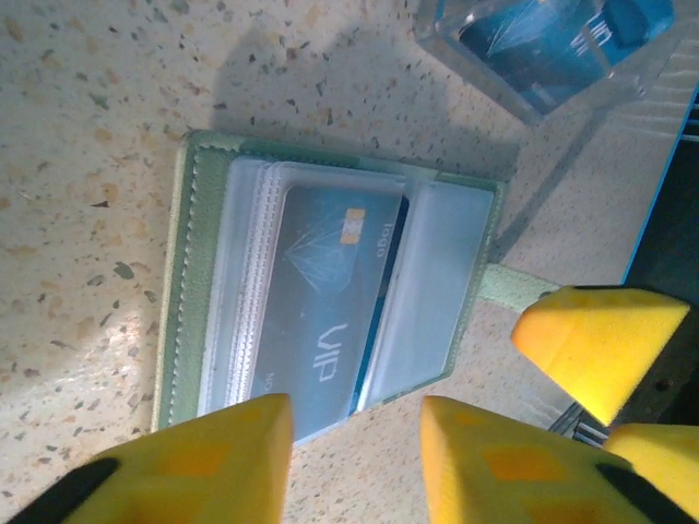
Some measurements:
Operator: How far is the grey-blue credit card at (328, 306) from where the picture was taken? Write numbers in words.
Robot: One hundred thirty-four millimetres
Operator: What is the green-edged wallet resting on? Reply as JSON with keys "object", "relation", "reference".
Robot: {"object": "green-edged wallet", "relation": "on", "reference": "speckled countertop"}
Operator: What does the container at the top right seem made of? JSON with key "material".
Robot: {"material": "clear plastic"}
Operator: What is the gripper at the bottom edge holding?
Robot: Nothing that can be seen
